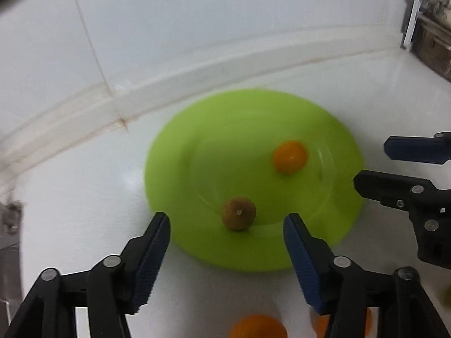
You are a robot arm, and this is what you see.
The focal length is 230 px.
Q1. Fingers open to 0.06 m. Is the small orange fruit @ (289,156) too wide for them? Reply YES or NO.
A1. NO

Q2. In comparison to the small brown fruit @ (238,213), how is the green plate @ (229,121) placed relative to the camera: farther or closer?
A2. farther

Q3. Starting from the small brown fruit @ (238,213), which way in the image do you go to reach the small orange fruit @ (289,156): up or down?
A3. up

